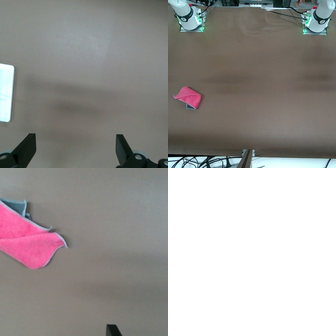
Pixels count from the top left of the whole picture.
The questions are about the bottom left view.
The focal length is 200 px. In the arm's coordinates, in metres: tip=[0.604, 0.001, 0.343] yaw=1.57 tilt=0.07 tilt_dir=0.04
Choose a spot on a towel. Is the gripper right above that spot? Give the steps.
Towel: pixel (23, 233)
Where the gripper would land: (56, 254)
Gap right in the picture ≈ -0.076 m
Gap up in the picture ≈ 0.056 m
Picture right, in the arm's axes = (cos(yaw), sin(yaw)) = (cos(1.57), sin(1.57)) = (0.001, 1.000)
Picture up, in the arm's axes = (-sin(yaw), cos(yaw)) = (-1.000, 0.001)
Move = gap right × picture right + gap up × picture up = -0.076 × (0.001, 1.000) + 0.056 × (-1.000, 0.001) = (-0.056, -0.076) m
Goal = tip + move = (0.604, 0.001) + (-0.056, -0.076) = (0.548, -0.075) m
Distance to move = √((-0.056)² + (-0.076)²) = 0.094 m
Lined up (within 0.02 m)? 0.094 ≥ 0.02, so no
